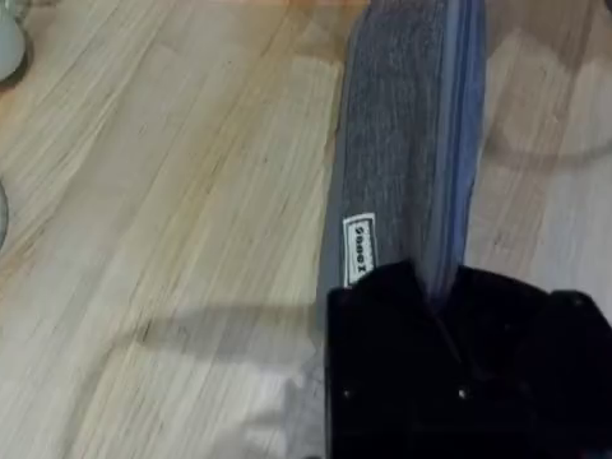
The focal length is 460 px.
Depth to pixel (239, 321), please.
Answer: 26.1 cm
Depth to pixel (538, 282), please.
Answer: 26.7 cm
Depth to pixel (375, 205), please.
Answer: 21.9 cm
Depth to pixel (63, 400), please.
Answer: 24.9 cm
Depth to pixel (304, 218), please.
Answer: 27.8 cm
Depth to pixel (265, 348), please.
Answer: 25.7 cm
